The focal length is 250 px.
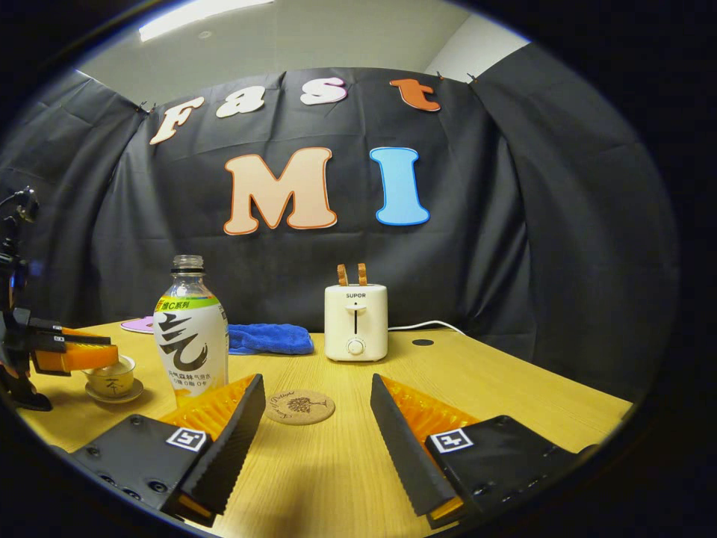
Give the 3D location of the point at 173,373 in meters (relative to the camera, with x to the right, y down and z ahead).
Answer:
(-0.143, 0.095, 0.131)

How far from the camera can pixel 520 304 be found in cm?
74.7

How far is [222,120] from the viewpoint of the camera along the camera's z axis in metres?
0.763

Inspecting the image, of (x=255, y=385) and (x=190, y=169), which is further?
(x=190, y=169)

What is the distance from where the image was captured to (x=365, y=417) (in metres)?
0.256

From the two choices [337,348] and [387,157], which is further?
[387,157]

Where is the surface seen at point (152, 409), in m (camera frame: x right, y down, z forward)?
(-0.269, 0.220, 0.179)

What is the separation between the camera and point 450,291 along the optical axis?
76.7cm

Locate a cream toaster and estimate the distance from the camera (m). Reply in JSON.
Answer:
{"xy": [355, 321], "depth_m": 0.470}

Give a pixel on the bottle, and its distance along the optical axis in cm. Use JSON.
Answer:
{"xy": [190, 336], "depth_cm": 13.8}

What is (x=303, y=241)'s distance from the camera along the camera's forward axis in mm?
770

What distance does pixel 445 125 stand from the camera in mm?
770

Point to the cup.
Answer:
(110, 379)

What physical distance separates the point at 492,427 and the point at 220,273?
0.874m

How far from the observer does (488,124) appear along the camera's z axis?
0.760 meters

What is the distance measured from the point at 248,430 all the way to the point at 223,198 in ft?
2.926

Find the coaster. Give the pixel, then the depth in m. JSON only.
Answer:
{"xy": [299, 407], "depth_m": 0.269}

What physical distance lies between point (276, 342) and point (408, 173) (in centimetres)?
72.7

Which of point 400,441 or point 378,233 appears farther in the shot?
point 378,233

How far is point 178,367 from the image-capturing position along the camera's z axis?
132 millimetres

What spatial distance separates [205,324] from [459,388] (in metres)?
0.374

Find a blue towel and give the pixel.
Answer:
[269, 338]
